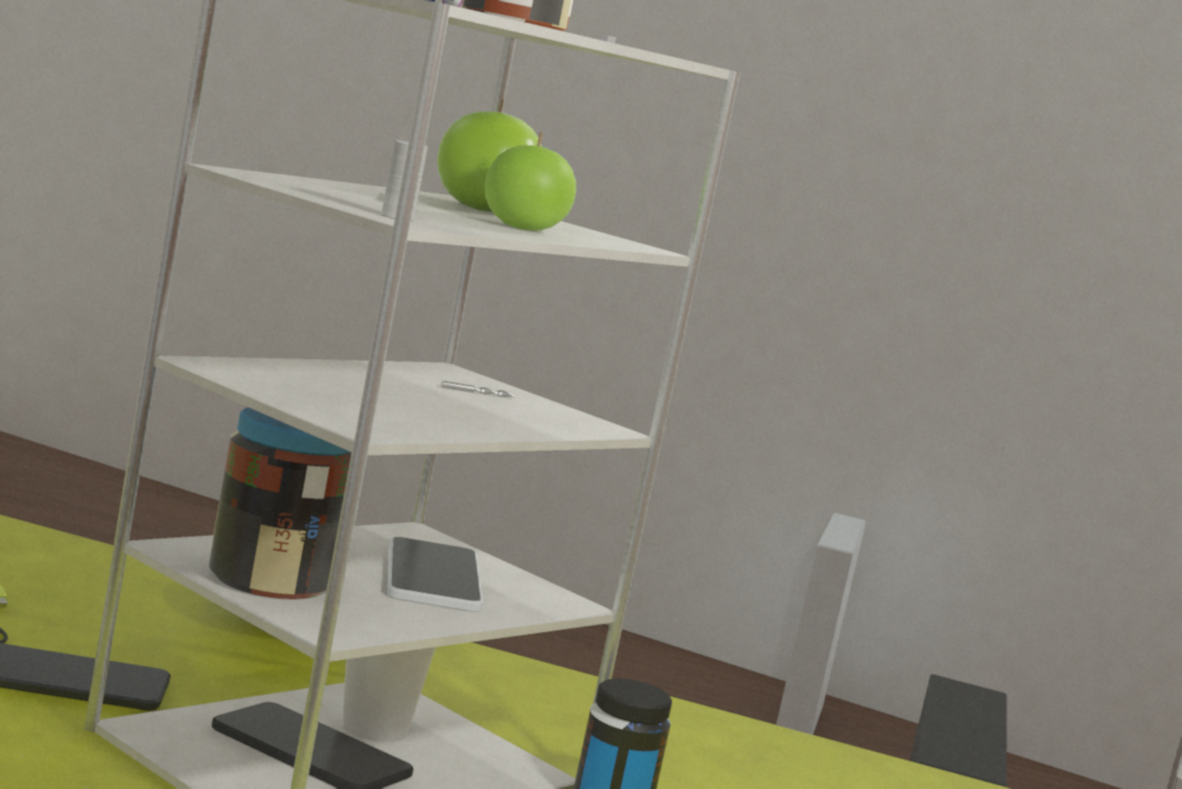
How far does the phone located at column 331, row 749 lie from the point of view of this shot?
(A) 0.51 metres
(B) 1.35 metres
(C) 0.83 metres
(B) 1.35 metres

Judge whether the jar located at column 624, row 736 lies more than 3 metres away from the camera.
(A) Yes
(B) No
(B) No

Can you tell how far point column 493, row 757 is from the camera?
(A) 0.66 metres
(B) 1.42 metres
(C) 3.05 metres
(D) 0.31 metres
(B) 1.42 metres

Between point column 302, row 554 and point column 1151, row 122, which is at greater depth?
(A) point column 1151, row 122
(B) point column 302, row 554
(A) point column 1151, row 122

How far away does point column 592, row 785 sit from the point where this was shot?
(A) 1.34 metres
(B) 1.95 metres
(A) 1.34 metres

